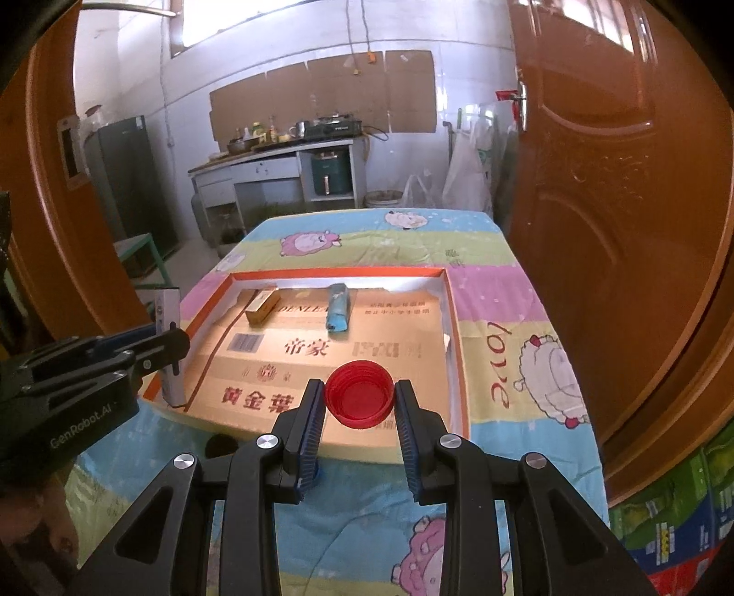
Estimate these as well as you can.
- What's the depth to the point at (x=503, y=428)?
- It's about 20 centimetres away.
- Depth reading at the point at (x=316, y=178)?
- I'd estimate 166 centimetres.
- Estimate the distance between the camera and the point at (x=280, y=128).
- Estimated at 179 centimetres.
- How far does the camera sit from the point at (x=337, y=167)?
- 160 centimetres or so.
- For this photo, is the point at (x=160, y=279) or the point at (x=412, y=347) closer to the camera?
- Should be the point at (x=412, y=347).
- In three-dimensional space, how far apart are the point at (x=412, y=316) and the point at (x=412, y=347)?
- Best guess: 5 centimetres.
- How far apart, point to point, are the point at (x=160, y=279) and the point at (x=503, y=428)?
- It's about 247 centimetres.
